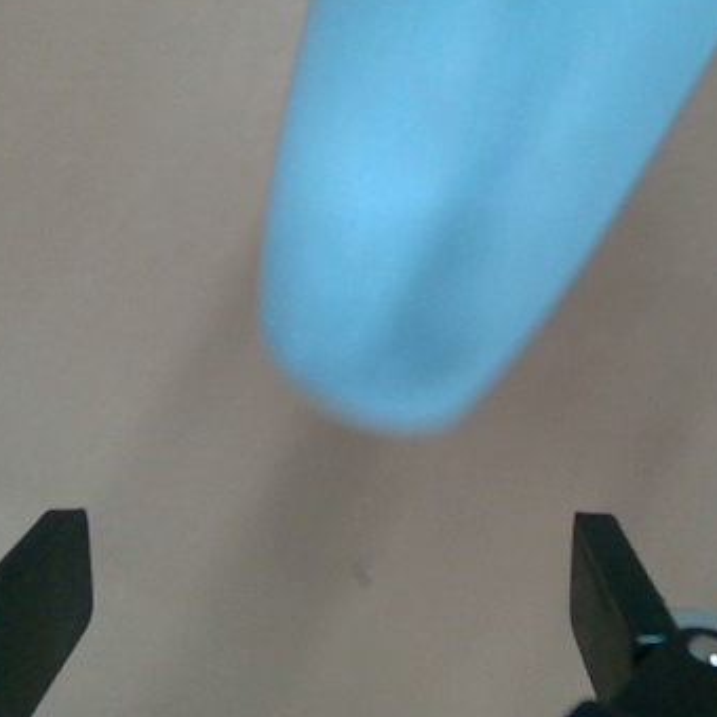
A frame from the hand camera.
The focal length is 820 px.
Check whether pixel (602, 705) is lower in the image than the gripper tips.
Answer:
Yes.
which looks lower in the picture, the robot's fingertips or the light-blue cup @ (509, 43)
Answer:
The robot's fingertips are lower in the picture.
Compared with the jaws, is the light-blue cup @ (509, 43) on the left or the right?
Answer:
Going by the photo, right.
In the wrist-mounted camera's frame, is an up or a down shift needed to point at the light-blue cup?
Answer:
Go up.
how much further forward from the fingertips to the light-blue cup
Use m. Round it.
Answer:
0.08 metres ahead.
